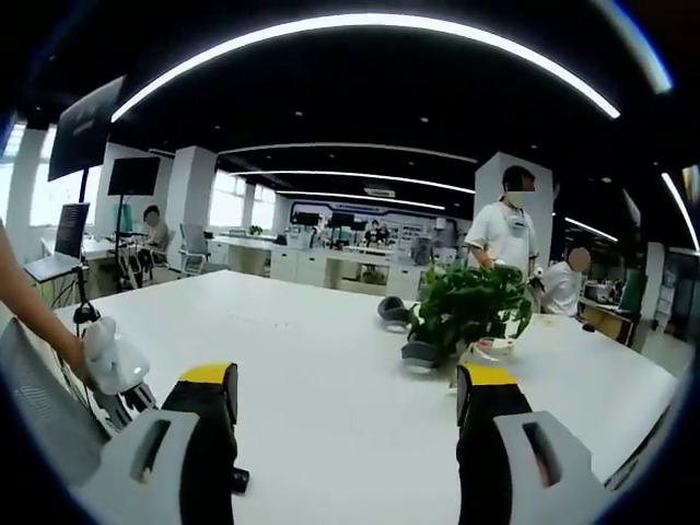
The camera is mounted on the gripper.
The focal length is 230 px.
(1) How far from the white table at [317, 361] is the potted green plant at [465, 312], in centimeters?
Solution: ~38.1cm.
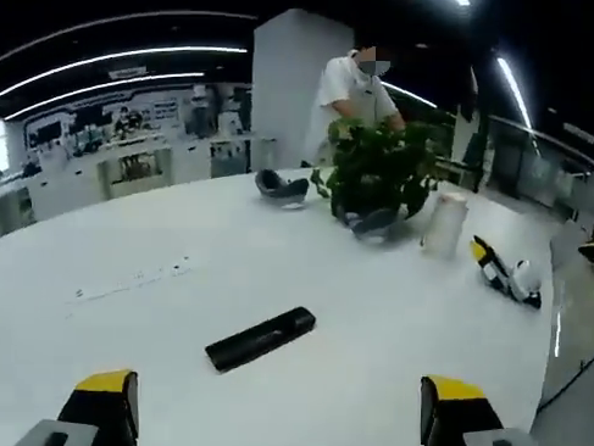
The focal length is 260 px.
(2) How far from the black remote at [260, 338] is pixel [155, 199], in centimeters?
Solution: ~69.1cm.
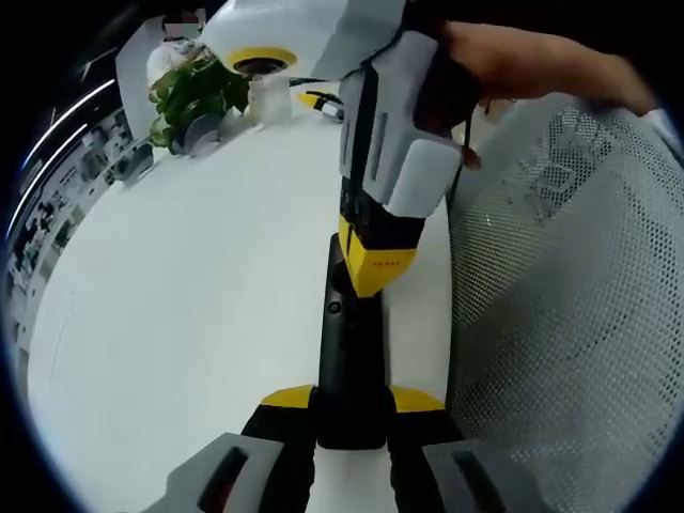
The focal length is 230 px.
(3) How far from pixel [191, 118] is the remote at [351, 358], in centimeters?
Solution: ~58.3cm.
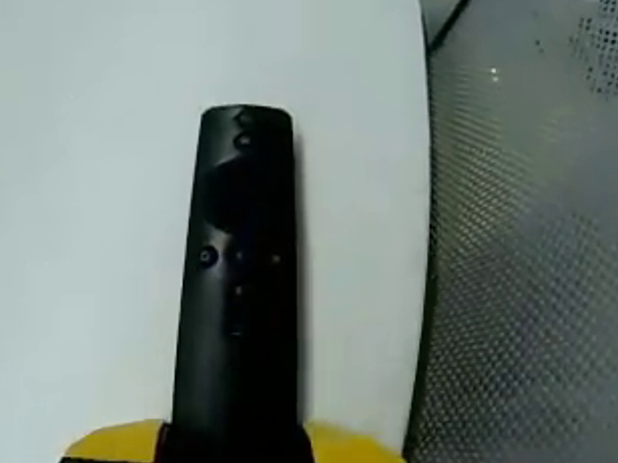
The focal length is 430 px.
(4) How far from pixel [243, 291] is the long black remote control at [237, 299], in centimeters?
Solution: ~0.3cm.
